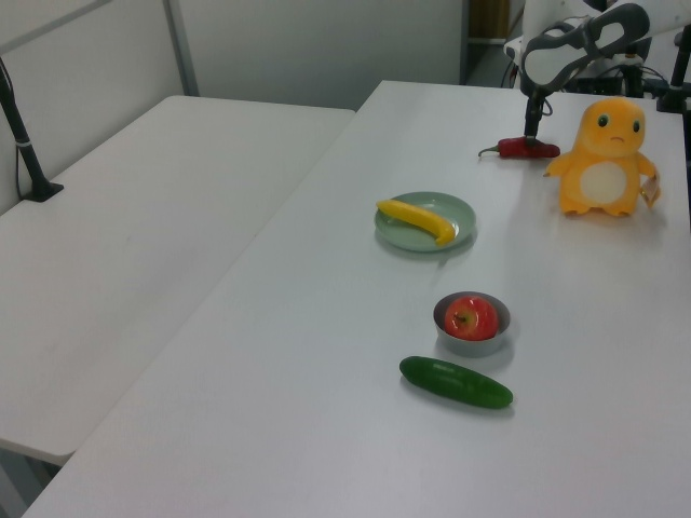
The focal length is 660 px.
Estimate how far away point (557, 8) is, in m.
1.226
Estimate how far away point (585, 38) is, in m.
1.110
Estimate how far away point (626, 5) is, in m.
1.043
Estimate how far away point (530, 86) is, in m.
1.380
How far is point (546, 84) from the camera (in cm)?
121.7
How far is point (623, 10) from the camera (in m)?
1.044
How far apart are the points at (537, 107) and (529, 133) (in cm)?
5.6
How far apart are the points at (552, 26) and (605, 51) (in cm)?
18.6
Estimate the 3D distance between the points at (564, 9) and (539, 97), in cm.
21.0
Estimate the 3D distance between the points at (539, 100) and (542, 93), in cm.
2.0
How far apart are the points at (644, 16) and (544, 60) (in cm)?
18.9
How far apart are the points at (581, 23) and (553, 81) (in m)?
0.119
